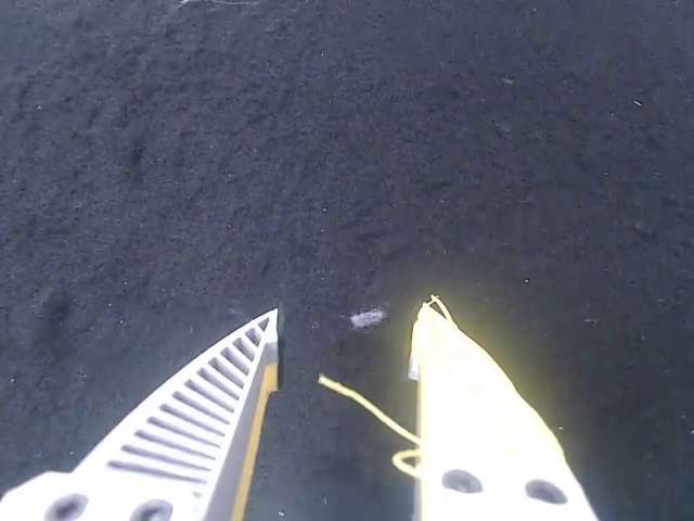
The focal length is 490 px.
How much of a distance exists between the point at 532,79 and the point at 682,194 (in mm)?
88

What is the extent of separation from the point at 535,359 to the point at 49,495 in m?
0.17

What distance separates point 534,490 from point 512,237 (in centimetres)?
14.6

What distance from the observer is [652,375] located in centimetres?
18.7

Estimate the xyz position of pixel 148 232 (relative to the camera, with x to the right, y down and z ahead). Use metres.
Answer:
(-0.075, -0.009, 0.200)

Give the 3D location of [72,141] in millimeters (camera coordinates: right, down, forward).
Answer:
(-113, -49, 215)

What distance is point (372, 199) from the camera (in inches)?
8.37

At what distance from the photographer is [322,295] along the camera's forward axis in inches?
7.58

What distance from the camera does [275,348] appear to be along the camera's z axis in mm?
114

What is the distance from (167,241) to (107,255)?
0.076ft

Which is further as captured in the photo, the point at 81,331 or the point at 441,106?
the point at 441,106

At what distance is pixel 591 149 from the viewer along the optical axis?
0.762 feet

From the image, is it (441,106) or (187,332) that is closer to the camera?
(187,332)

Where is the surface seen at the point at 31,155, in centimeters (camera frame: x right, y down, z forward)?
(-12.8, -4.2, 21.1)

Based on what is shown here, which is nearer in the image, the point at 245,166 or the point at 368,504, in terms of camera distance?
the point at 368,504

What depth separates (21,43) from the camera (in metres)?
0.23

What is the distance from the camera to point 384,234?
20.6cm

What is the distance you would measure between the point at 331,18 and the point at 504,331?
17.9 cm

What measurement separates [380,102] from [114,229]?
0.13 meters

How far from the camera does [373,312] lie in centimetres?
19.1

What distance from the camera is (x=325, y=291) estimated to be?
19.4 cm
